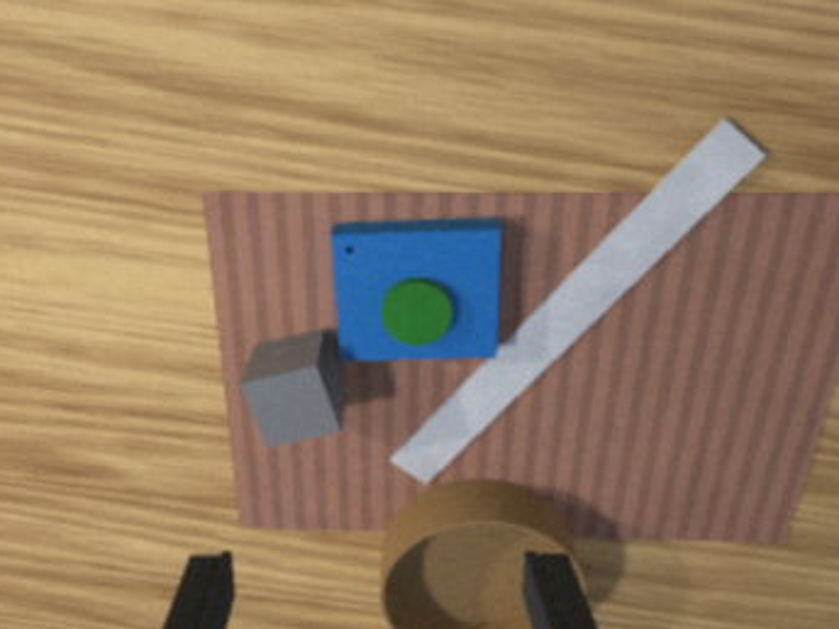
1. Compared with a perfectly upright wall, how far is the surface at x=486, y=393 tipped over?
90 deg
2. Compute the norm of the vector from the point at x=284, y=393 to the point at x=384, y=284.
8.5 centimeters
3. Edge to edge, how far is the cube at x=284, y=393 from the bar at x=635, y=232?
5.5 centimeters
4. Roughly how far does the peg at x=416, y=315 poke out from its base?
0.7 centimeters
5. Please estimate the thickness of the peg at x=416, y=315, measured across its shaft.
4.0 centimeters
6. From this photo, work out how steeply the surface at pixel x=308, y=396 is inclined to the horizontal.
0 deg
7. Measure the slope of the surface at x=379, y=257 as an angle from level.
0 deg
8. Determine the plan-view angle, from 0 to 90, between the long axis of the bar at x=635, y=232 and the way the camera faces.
41 deg
